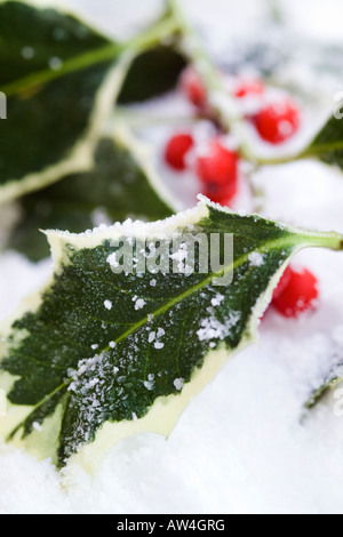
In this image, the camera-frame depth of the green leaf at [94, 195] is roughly 188 mm.
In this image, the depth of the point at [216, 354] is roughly 143 mm.
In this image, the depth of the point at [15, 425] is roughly 144 mm.
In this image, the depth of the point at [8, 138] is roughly 183 mm.
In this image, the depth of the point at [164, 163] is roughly 203 mm.
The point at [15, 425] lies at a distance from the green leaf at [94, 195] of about 59 mm.
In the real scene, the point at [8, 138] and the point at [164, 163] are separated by 36 mm, point to point.
